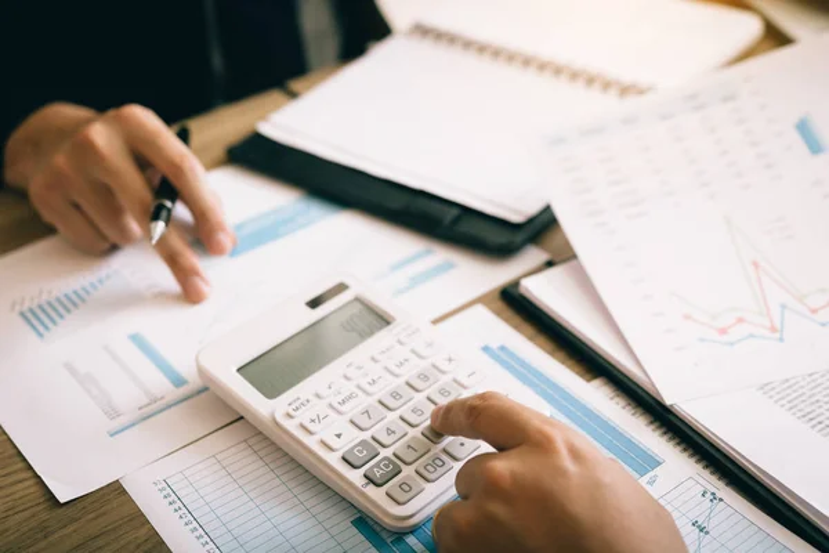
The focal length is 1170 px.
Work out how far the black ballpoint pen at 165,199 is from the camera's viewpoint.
approximately 79.0 cm
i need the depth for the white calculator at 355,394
approximately 66.5 cm
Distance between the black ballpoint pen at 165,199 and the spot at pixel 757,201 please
approximately 39.4 cm
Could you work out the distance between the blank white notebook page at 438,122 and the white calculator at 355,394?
approximately 30.5 cm
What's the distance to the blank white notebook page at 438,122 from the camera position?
approximately 90.2 cm
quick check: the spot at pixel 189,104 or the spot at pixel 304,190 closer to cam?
the spot at pixel 304,190
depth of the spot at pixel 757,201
approximately 76.4 cm
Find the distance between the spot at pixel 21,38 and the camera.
approximately 103.8 cm
